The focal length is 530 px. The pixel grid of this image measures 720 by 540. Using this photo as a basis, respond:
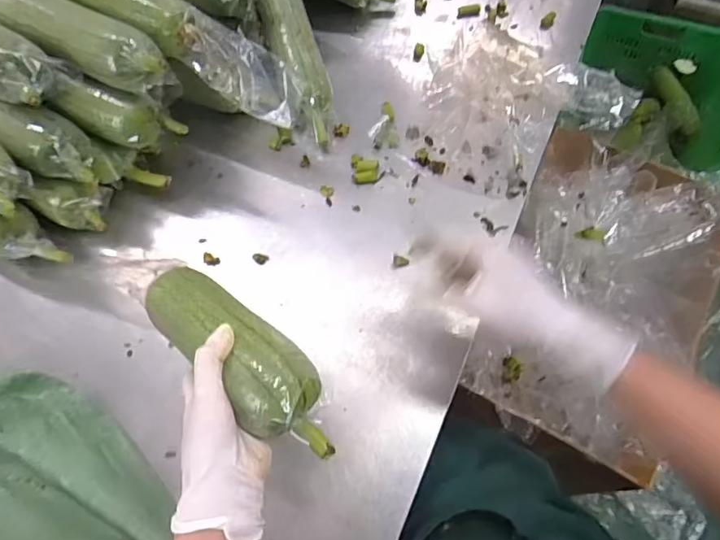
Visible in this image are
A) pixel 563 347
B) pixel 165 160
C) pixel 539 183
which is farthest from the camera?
pixel 539 183

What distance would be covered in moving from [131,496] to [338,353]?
0.221 metres

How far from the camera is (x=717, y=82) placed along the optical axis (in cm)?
128.0

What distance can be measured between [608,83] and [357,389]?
1.558 feet

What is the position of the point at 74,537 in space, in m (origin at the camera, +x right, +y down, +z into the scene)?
(-0.233, 0.218, 0.455)

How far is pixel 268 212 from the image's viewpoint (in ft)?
2.075

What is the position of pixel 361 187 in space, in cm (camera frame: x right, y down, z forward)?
(0.3, -9.8, 63.0)

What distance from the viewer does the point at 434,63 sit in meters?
0.695

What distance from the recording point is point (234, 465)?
0.373m

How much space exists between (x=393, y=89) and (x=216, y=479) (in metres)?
0.514

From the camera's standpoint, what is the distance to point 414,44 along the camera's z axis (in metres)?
0.719

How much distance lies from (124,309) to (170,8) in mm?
324

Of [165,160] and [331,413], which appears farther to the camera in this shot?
[165,160]

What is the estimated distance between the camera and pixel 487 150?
635 millimetres

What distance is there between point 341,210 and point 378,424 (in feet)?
0.802

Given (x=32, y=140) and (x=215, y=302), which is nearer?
(x=215, y=302)

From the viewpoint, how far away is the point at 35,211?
0.602 meters

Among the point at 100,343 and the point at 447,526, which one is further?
the point at 100,343

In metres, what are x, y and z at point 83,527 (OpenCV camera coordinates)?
(-0.229, 0.213, 0.461)

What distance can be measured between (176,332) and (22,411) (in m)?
0.205

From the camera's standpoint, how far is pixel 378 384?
53.9 cm

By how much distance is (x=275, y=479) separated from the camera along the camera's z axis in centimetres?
50.4

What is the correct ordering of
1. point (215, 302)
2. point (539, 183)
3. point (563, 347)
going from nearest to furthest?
point (563, 347) → point (215, 302) → point (539, 183)
